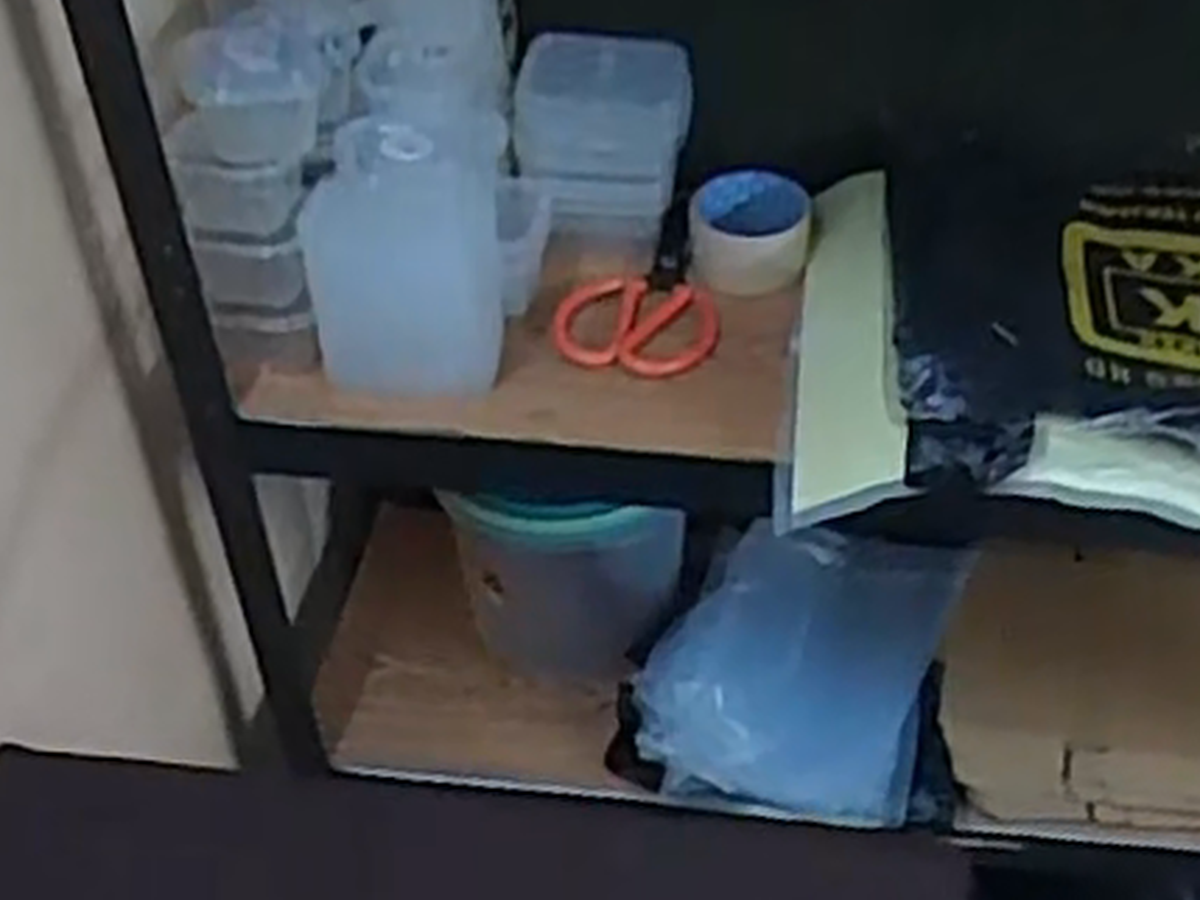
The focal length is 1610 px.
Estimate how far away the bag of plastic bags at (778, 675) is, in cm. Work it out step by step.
Opposite edges: (633, 677), (921, 729)
Actual size ≈ 23.4 cm
Apparent size = sqrt((921 - 633)^2 + (729 - 677)^2) = 293 px
Distance = focal length * actual size / apparent size = 1610 * 23.4 / 293 = 128.6 cm
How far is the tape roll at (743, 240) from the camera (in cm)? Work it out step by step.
Opposite edges: (750, 169), (750, 297)
Actual size ≈ 8.9 cm
Apparent size = 297 - 169 = 128 px
Distance = focal length * actual size / apparent size = 1610 * 8.9 / 128 = 111.9 cm
